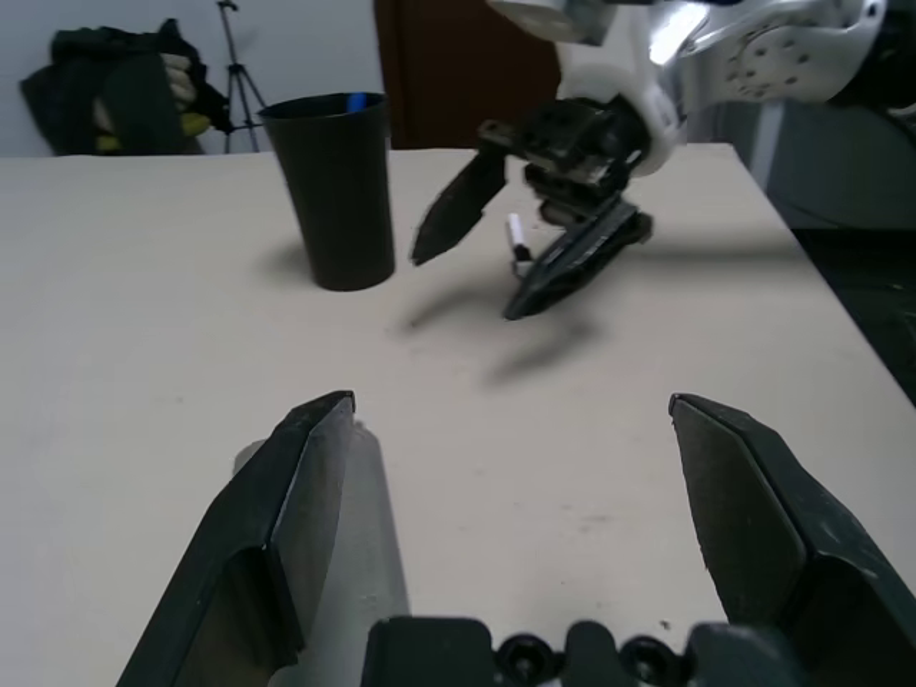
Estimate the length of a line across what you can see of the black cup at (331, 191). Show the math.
Real size ≈ 13.5 cm
Opposite edges: (321, 95), (343, 289)
Apparent size = √((343 − 321)² + (289 − 95)²) = 195 px
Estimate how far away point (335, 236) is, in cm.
36.7
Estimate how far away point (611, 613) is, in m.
0.182
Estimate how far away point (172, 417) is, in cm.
28.7
